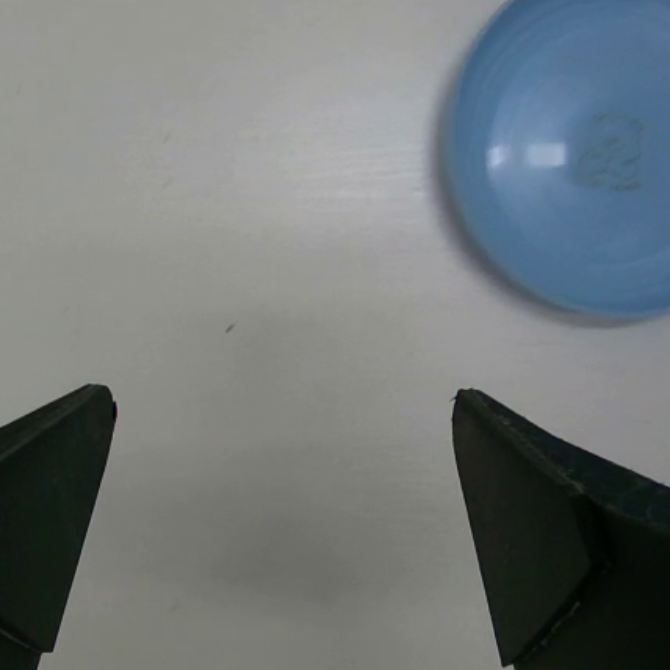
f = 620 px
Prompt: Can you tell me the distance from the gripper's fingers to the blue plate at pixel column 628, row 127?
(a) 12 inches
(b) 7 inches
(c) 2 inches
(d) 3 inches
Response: (a)

